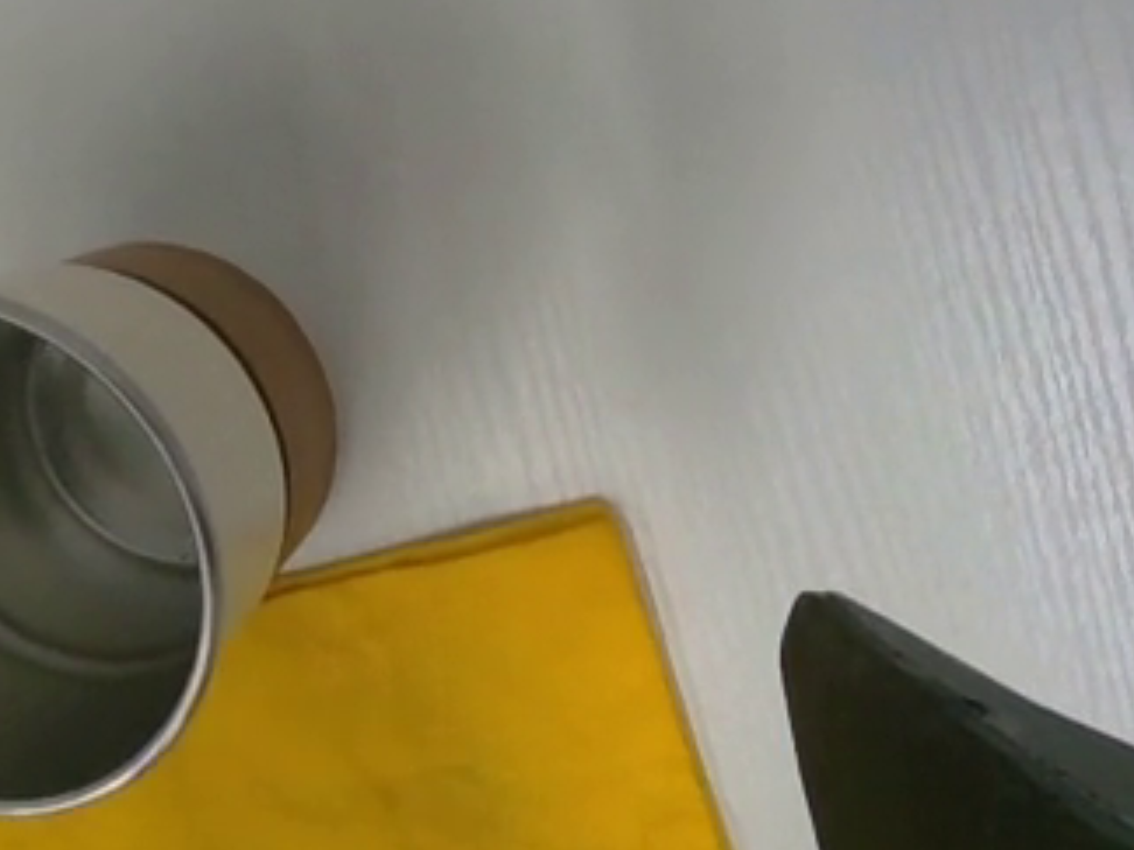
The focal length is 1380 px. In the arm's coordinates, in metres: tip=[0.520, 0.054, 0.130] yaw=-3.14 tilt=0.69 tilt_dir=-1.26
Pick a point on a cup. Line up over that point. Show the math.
Cup: at (85, 449)
Going straight down, the gripper lands at: (520, 419)
Gap right in the image ~ -0.085 m
Gap up in the image ~ -0.010 m
Image right, in the arm's axes = (cos(yaw), sin(yaw)) = (cos(-3.14), sin(-3.14)) = (-1.000, -0.002)
Image up, in the arm's axes = (-sin(yaw), cos(yaw)) = (0.002, -1.000)
Move = gap right * image right + gap up * image up = -0.085 * (-1.000, -0.002) + (-0.010) * (0.002, -1.000) = (0.085, 0.010) m
Target = tip + move = (0.520, 0.054) + (0.085, 0.010) = (0.605, 0.064) m
Length of the move = sqrt(0.085**2 + 0.010**2) = 0.086 m
Already lined up (within 0.02 m)? 0.086 >= 0.02, so no
